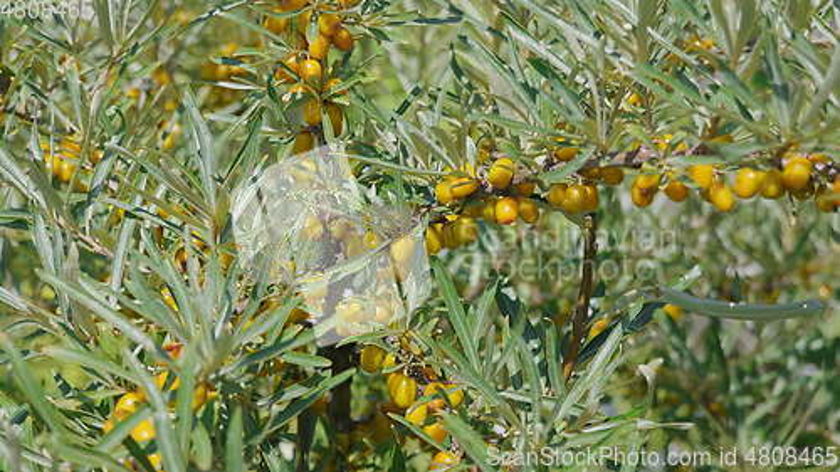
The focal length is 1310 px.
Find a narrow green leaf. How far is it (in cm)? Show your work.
Pixel: (741, 308)
Endpoints: (662, 296), (822, 311)
Apparent size = √((822 - 662)² + (311 - 296)²) = 161 px
True size ≈ 5.2 cm
Depth = focal length × true size / apparent size = 1310 × 5.2 / 161 = 42.3 cm
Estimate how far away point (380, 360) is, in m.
0.477
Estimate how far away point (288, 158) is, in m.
0.489
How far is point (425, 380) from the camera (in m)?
0.476
